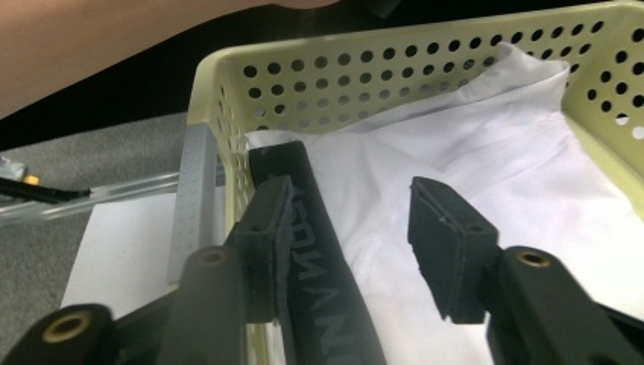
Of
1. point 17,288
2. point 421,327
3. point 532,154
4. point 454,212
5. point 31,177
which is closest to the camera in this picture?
point 454,212

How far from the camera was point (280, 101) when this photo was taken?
0.22 metres

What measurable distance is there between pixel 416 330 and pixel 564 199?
128 mm

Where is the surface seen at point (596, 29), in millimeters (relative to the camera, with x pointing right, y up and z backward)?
(192, 107, -228)

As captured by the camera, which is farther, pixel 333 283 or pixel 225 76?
pixel 225 76

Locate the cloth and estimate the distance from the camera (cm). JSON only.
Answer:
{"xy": [488, 152], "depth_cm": 22.1}

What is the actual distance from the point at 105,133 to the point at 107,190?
1.089 feet

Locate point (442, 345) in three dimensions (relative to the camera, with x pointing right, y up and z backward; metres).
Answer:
(0.059, -0.078, -0.157)

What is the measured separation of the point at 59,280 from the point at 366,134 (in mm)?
1109

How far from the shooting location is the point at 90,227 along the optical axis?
0.713 feet

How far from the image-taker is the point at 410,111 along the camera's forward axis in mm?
236

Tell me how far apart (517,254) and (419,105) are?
7.20 inches

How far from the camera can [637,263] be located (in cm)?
17.7

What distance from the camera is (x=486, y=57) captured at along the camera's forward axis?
22.5 centimetres

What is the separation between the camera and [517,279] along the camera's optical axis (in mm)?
61

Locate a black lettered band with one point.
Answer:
(319, 304)

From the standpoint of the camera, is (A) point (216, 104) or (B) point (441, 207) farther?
(A) point (216, 104)

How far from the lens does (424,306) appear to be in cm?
16.8

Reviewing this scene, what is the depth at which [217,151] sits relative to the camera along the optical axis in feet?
0.54
